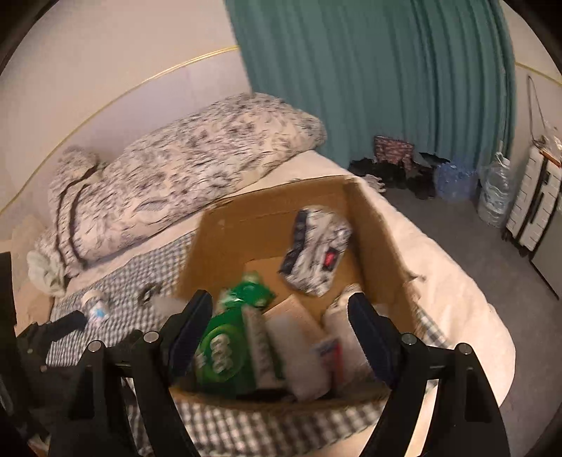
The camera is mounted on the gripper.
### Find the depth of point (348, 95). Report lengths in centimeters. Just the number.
127

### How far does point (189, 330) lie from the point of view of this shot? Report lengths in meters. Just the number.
0.08

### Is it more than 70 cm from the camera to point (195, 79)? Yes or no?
Yes

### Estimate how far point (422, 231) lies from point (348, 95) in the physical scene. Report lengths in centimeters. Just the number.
106

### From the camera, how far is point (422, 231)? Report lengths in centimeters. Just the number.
110

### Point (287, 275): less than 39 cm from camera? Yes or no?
Yes

